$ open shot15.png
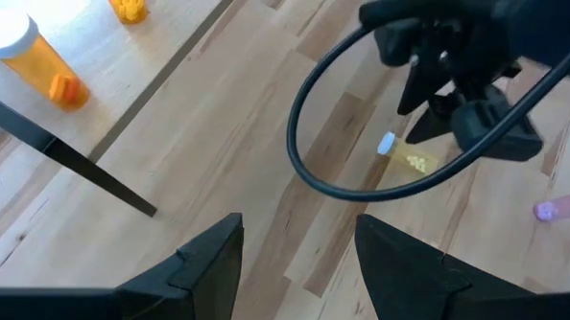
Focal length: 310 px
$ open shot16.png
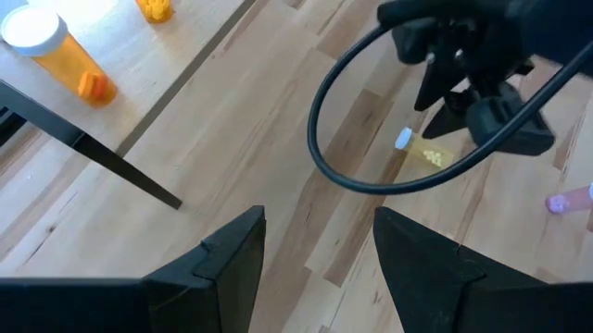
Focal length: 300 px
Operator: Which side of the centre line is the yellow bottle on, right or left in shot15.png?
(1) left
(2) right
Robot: (1)
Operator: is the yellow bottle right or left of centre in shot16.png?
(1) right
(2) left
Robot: (2)
